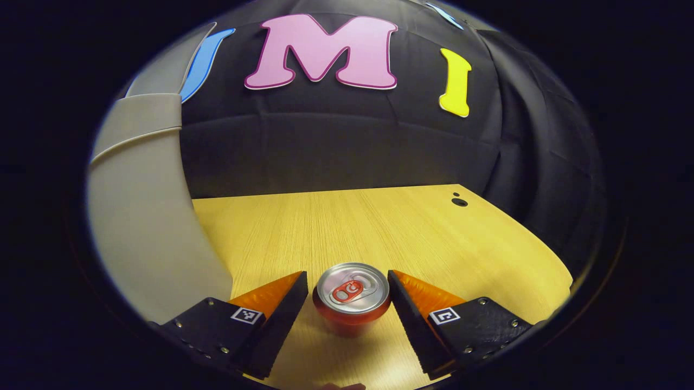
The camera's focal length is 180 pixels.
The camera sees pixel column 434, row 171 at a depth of 52.2 centimeters.
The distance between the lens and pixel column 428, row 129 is 41.9 centimeters.
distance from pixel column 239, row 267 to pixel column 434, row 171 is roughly 60.3 centimeters
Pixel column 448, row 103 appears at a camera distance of 37.0 centimeters.
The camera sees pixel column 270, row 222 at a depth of 35.5 centimeters.
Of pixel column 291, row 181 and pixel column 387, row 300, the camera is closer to pixel column 387, row 300.
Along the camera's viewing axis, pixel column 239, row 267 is 22.9 centimeters out.
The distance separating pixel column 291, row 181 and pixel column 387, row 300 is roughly 41.2 centimeters.
